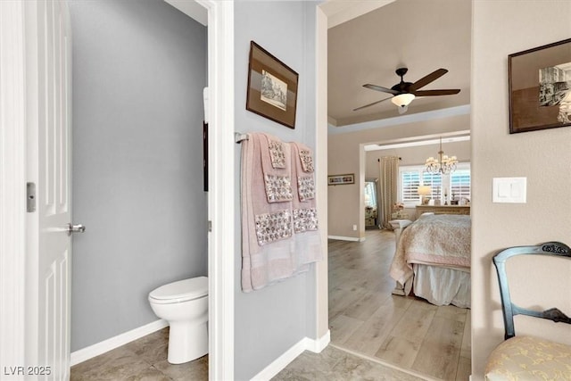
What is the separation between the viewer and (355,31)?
3.16 metres

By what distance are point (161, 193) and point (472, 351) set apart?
2.39 metres

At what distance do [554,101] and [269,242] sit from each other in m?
1.52

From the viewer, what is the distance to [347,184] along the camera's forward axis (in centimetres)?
650

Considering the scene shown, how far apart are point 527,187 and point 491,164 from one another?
7.3 inches

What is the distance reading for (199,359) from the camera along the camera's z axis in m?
1.82

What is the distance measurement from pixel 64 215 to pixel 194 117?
60.0 inches

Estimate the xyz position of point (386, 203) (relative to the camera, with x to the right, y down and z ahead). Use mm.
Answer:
(3350, 443, 8836)

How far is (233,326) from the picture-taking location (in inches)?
54.9

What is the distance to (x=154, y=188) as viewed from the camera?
7.44ft

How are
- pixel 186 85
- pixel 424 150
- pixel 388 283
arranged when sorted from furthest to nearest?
pixel 424 150, pixel 388 283, pixel 186 85

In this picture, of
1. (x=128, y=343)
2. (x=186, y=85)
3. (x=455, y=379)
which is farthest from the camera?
(x=186, y=85)

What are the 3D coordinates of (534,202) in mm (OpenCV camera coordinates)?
(1188, 55, 1272)

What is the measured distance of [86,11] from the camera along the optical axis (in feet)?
6.15

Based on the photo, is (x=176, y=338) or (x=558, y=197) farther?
(x=176, y=338)

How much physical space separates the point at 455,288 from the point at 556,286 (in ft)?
5.48

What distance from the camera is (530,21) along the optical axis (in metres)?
1.28

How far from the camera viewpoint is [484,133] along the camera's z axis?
1395 mm

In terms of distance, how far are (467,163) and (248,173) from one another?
8059 millimetres

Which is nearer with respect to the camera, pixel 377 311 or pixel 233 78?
pixel 233 78

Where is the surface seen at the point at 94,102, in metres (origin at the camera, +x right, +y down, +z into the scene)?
(-1.38, -0.64, 1.92)

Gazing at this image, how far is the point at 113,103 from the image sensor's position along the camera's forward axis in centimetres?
203

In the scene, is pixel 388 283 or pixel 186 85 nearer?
pixel 186 85
